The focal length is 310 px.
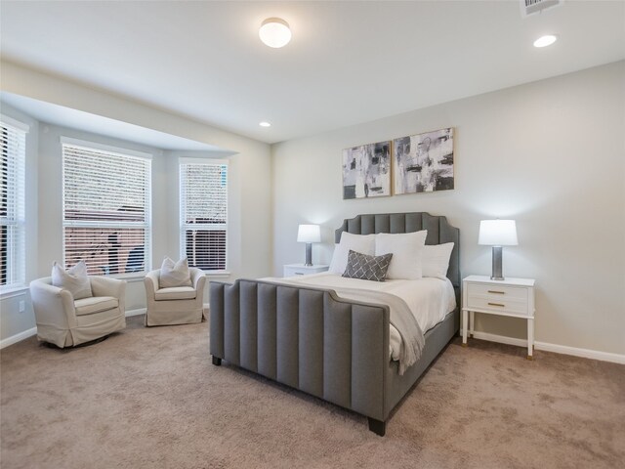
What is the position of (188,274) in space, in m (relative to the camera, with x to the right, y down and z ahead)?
(-1.72, 0.55, 4.32)

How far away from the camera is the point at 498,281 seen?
299 centimetres

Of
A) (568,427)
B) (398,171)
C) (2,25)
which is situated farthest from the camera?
(398,171)

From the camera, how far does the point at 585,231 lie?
2.92 metres

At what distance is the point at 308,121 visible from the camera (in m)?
4.29

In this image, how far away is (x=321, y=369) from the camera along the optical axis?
2010 mm

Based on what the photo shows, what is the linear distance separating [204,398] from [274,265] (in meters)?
3.30

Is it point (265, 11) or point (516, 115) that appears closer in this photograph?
point (265, 11)

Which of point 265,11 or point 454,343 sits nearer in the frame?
point 265,11

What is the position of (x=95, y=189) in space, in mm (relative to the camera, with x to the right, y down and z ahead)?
(-2928, -612, 4176)

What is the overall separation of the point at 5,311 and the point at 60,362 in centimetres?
107

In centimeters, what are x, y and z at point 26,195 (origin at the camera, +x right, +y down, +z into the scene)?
(-322, -43, 349)

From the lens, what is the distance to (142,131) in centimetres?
392

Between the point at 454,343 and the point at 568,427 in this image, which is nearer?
the point at 568,427

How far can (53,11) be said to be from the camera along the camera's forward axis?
2.15 metres

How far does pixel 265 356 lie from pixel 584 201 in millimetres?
3221

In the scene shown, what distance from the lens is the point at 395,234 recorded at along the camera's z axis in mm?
3539

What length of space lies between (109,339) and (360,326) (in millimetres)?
3046

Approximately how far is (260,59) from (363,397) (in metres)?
2.75

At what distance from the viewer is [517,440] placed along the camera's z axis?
1733mm

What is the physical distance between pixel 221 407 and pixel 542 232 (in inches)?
130

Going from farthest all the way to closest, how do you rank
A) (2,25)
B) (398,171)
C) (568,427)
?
1. (398,171)
2. (2,25)
3. (568,427)

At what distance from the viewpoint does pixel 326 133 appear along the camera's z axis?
4.70 metres
